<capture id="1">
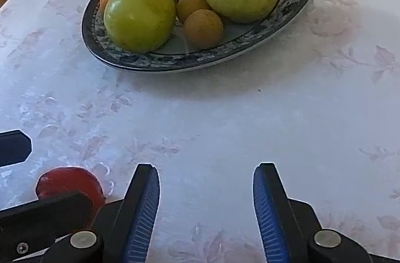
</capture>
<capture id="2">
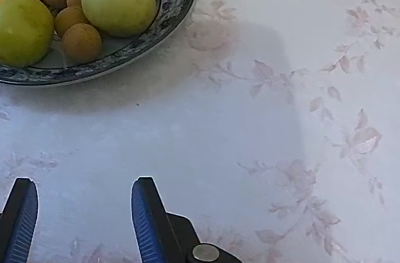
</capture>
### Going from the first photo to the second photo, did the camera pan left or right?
right

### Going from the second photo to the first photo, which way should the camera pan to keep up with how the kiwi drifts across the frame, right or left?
right

